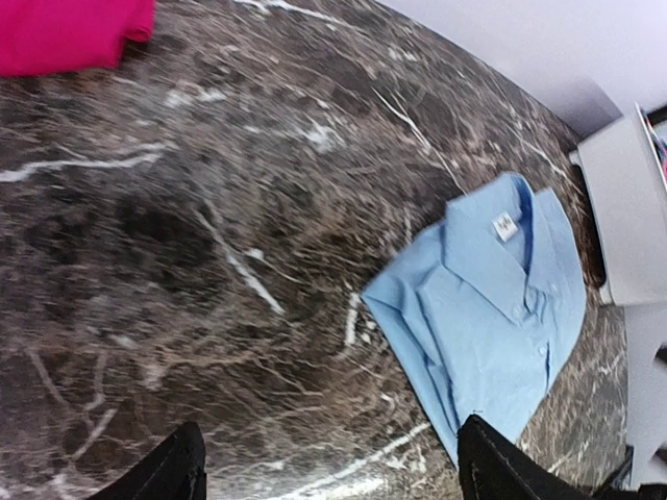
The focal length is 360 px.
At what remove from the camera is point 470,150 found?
373 millimetres

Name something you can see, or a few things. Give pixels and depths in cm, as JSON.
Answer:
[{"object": "shirt", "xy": [489, 302], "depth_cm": 27.2}]

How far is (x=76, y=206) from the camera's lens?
0.591ft

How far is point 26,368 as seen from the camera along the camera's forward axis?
0.476 feet

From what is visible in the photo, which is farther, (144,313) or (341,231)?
(341,231)

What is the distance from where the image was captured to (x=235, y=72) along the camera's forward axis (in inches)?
10.00

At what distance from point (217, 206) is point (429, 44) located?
36.2 centimetres

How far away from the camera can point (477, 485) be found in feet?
0.252

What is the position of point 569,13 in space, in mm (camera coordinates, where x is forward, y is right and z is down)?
(368, 372, -361)

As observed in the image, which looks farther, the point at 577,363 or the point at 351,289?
the point at 577,363

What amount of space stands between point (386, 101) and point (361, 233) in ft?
0.480

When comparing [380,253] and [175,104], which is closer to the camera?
[175,104]

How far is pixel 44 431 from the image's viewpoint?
140 mm

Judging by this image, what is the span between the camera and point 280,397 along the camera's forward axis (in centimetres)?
21.3

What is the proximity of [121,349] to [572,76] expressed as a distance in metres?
0.760

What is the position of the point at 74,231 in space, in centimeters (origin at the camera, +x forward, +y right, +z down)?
(17.7, -14.9, -1.2)

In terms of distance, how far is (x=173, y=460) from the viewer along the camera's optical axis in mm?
71

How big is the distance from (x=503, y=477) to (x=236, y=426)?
0.564ft
